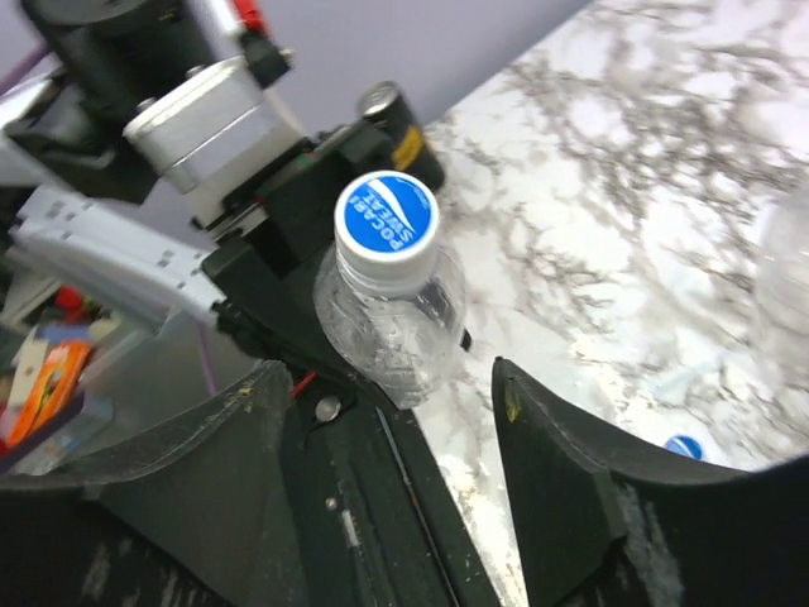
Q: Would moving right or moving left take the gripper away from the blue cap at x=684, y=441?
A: left
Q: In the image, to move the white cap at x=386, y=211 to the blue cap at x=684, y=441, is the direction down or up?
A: down
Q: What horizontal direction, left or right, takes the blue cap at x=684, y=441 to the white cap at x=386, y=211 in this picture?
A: left
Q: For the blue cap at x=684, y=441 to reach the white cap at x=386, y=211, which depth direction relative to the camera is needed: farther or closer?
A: closer
